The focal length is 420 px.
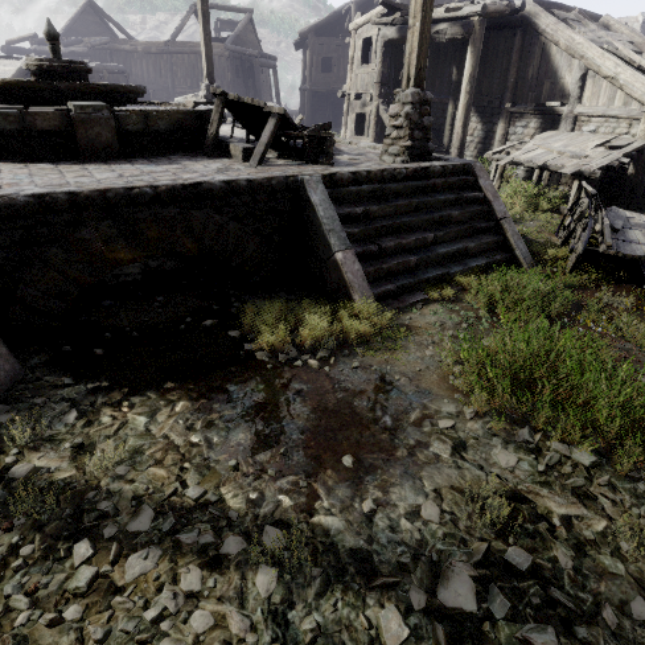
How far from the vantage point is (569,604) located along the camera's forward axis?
8.14ft

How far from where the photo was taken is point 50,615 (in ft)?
7.93

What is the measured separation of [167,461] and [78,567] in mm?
871

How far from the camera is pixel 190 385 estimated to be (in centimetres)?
428

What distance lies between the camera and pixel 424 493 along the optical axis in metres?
3.20

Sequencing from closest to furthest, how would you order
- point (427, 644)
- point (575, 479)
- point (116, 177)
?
point (427, 644)
point (575, 479)
point (116, 177)

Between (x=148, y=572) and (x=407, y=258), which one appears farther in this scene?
(x=407, y=258)

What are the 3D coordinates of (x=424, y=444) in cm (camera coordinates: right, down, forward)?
(88, 104, 363)

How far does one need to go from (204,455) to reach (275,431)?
61cm

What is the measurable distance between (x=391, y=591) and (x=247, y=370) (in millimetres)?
2530

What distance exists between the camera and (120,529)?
2924mm

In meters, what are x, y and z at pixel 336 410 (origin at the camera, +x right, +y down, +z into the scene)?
(0.14, 0.82, 4.00)

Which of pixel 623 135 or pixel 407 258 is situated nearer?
pixel 407 258

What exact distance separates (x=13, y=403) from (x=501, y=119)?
1659 centimetres

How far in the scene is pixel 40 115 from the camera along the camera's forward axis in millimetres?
6353

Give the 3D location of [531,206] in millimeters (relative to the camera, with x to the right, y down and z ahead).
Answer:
(5725, -3158, 11196)

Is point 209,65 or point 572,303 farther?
point 209,65

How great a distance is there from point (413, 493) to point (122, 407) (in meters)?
2.67

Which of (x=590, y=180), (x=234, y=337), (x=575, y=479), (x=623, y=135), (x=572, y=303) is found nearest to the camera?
(x=575, y=479)

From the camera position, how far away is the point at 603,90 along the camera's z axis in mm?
12243

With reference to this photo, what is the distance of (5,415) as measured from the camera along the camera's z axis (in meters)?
3.82

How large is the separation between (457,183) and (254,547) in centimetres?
681

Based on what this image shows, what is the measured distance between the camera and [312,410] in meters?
3.99
